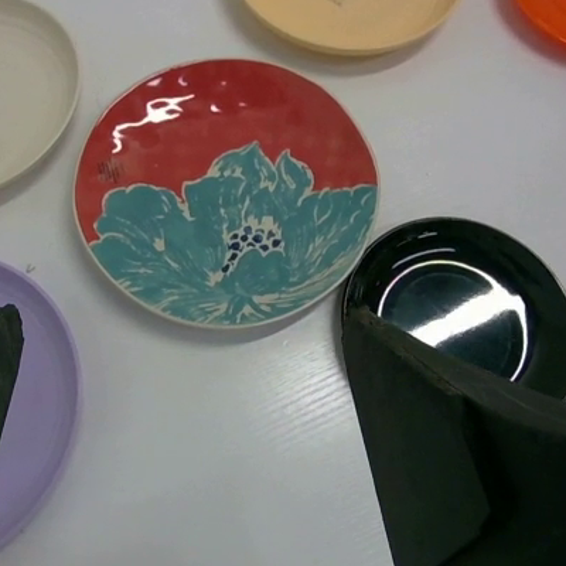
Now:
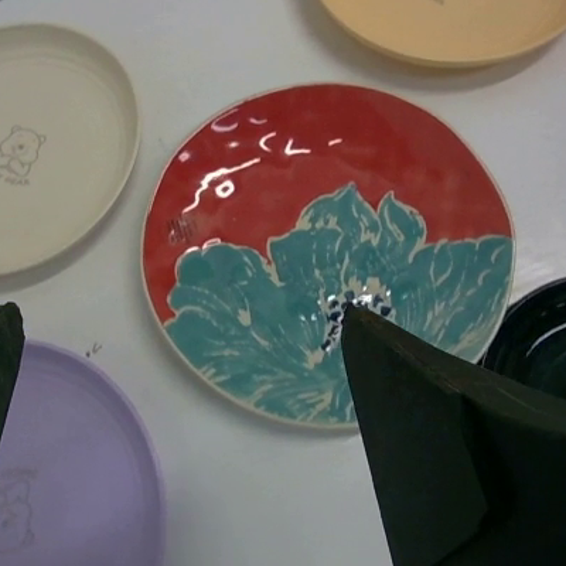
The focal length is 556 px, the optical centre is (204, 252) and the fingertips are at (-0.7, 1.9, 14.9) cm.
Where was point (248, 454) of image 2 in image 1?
[155, 354]
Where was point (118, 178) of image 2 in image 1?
[57, 128]
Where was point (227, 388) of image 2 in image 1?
[139, 296]
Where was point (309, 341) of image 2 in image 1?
[212, 265]
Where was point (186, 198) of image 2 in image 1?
[115, 146]
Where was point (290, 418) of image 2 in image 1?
[191, 320]
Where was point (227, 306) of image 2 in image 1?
[145, 235]
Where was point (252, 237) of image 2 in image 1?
[170, 180]
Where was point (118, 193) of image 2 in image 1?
[55, 139]
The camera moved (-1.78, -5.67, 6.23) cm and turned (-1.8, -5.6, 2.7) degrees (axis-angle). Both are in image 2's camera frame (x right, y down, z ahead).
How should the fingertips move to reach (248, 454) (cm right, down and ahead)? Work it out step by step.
Match in image 1: (155, 354)
Lens distortion: small
Without the rotation = (155, 354) rotated by (1.8, 5.6, -2.7) degrees = (214, 337)
Parallax in y = 337 − 454 = -117 px
Pixels from centre = 337 − 252 = 85 px
Depth = (focal length × move down − pixels from centre × move ahead) / parallax = (556 × (-5.67) − 85 × 6.23) / (-117) = (-3152.52 − 529.55) / (-117) = -3682.07 / (-117) = 31.5 cm
Right of the camera = (x − centre x) × depth / focal length = (248 − 204) × 31.5 / 556 = 2.5 cm
Down from the camera = (y − centre y) × depth / focal length = (454 − 252) × 31.5 / 556 = 11.4 cm
From the fingertips = (right, down, depth) − fingertips = (2.5, 11.4, 31.5) − (-0.7, 1.9, 14.9) = (3.2, 9.5, 16.6) cm
Between the fingers? no
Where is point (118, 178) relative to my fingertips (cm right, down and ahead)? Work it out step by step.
Match in image 1: (57, 128)
Lens distortion: small
Without the rotation = (57, 128) rotated by (1.8, 5.6, -2.7) degrees = (107, 118)
Parallax in y = 118 − 178 = -60 px
Pixels from centre = 118 − 252 = -134 px
Depth = (focal length × move down − pixels from centre × move ahead) / parallax = (556 × (-5.67) − (-134) × 6.23) / (-60) = (-3152.52 − (-834.82)) / (-60) = -2317.7 / (-60) = 38.6 cm
Right of the camera = (x − centre x) × depth / focal length = (118 − 204) × 38.6 / 556 = -6.0 cm
Down from the camera = (y − centre y) × depth / focal length = (178 − 252) × 38.6 / 556 = -5.1 cm
From the fingertips = (right, down, depth) − fingertips = (-6.0, -5.1, 38.6) − (-0.7, 1.9, 14.9) = (-5.3, -7.0, 23.7) cm
Between the fingers? no
